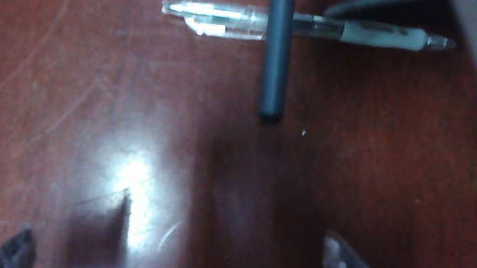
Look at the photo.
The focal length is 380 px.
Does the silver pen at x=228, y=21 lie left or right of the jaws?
Right, as far as I can tell.
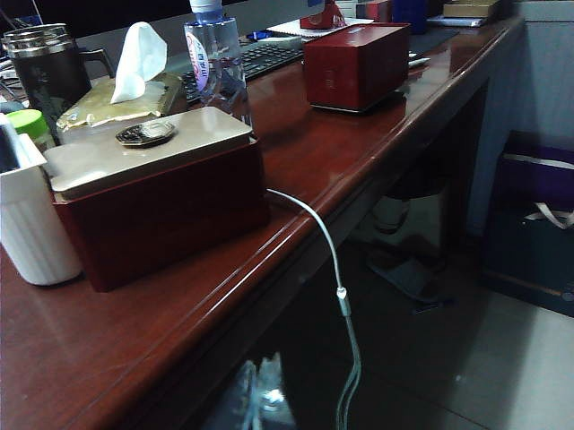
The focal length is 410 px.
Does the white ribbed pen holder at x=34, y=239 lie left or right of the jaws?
Left, as far as I can tell.
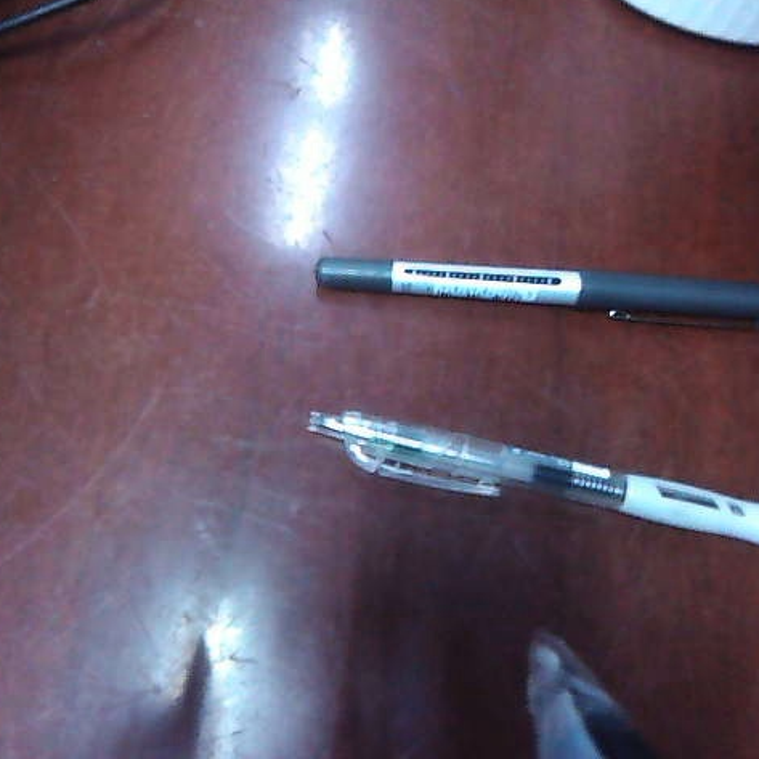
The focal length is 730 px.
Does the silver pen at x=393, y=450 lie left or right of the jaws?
Right, as far as I can tell.
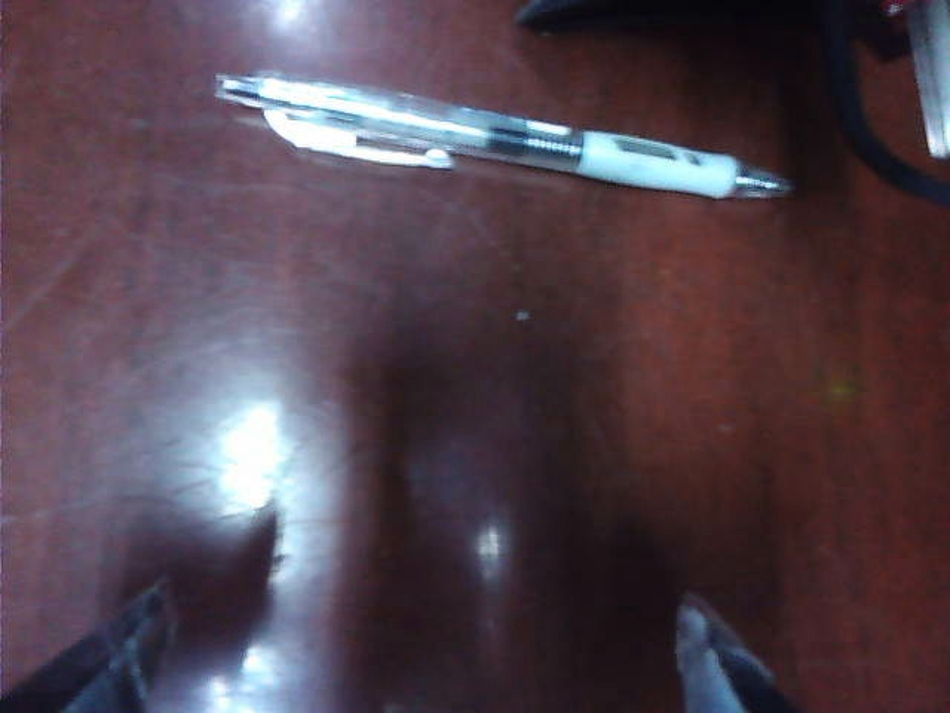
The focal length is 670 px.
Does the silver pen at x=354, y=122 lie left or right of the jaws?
Left, as far as I can tell.
